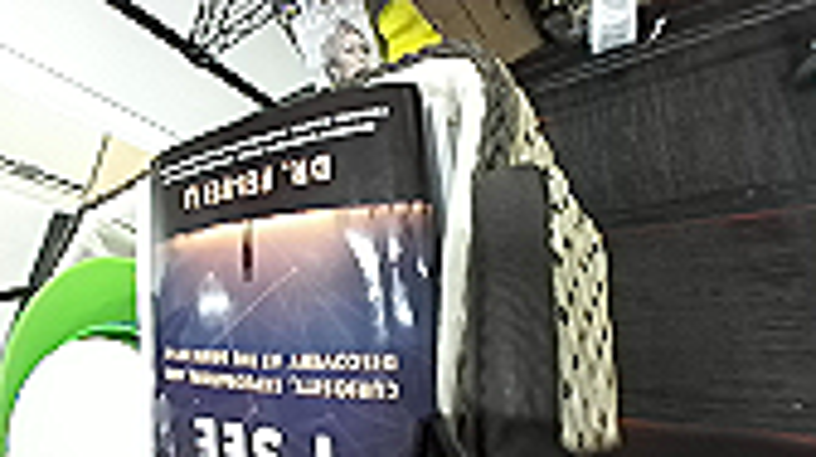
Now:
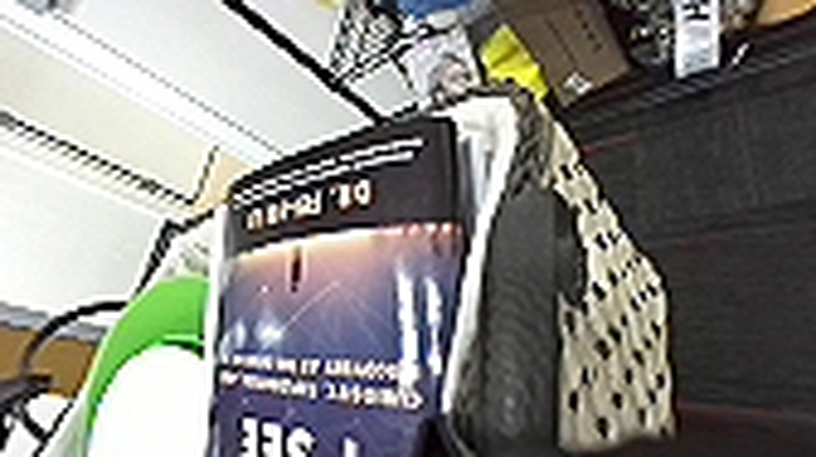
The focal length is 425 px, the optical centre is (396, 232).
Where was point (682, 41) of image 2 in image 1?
[598, 11]
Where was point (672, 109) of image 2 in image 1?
[588, 89]
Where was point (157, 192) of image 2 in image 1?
[37, 177]
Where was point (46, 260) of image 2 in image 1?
out of view
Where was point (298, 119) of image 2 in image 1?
[190, 96]
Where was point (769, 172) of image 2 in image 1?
[686, 161]
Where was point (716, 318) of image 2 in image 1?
[632, 322]
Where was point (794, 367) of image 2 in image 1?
[708, 376]
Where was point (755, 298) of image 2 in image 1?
[671, 301]
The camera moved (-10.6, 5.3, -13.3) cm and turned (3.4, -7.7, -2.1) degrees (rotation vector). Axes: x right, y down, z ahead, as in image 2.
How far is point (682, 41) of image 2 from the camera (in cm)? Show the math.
In image 1: (598, 11)
Lens distortion: small
With the camera's turn undone = (598, 11) rotated by (-3.4, 7.7, 2.1) degrees = (674, 35)
Disparity in x = 674 - 682 = -8 px, too small to triangulate
Depth by eye ≈ 73.6 cm
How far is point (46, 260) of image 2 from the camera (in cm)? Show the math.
In image 1: out of view, so can't triangulate
Depth by eye ≈ 228.9 cm
